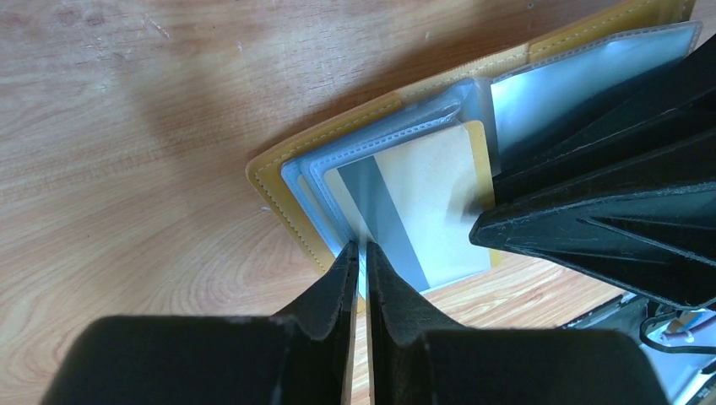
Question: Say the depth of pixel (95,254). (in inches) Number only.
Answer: 4.7

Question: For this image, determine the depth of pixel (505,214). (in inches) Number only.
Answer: 5.0

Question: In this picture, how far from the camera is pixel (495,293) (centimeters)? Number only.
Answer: 23.5

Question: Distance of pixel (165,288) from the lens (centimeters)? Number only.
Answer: 13.7

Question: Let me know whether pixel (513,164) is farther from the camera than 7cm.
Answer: Yes

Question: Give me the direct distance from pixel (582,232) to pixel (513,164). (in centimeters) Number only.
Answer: 3.3

